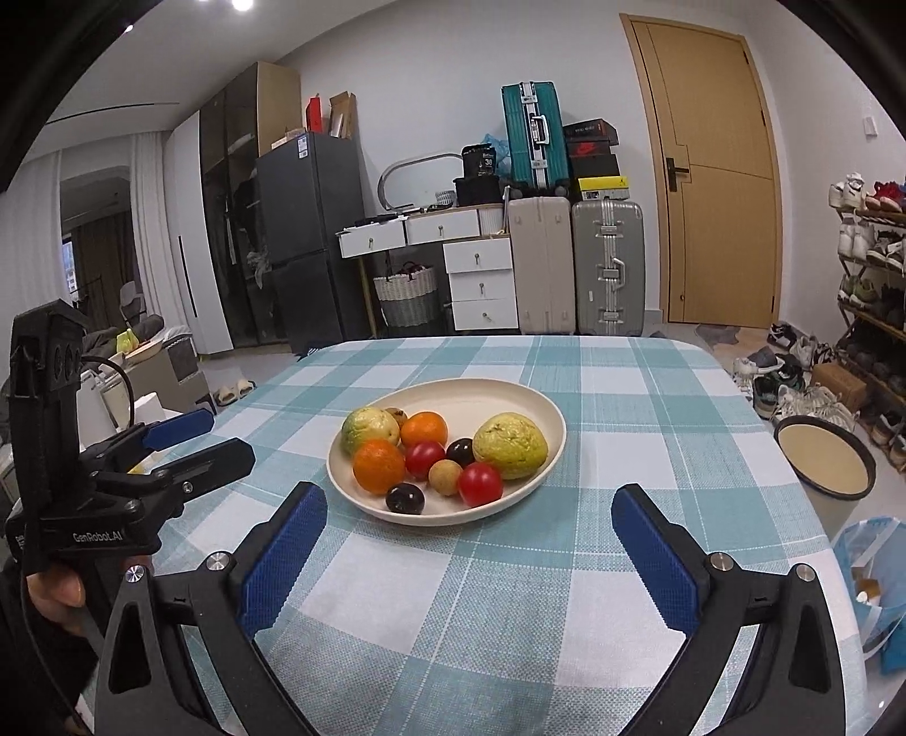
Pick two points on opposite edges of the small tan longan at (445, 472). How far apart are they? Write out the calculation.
Physical size ≈ 2.6 cm
Edges: (440, 495), (448, 459)
Apparent size = √((448 − 440)² + (495 − 459)²) = 37 px
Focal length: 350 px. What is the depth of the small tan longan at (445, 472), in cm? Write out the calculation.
Depth = focal length × physical size / apparent size = 350 × 2.6 / 37 = 24.6 cm
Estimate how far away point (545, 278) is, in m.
1.731
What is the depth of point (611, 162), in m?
1.479
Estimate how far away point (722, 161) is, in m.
1.544
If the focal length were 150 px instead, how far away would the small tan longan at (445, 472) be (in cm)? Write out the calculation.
Depth = focal length × physical size / apparent size = 150 × 2.6 / 37 = 10.5 cm
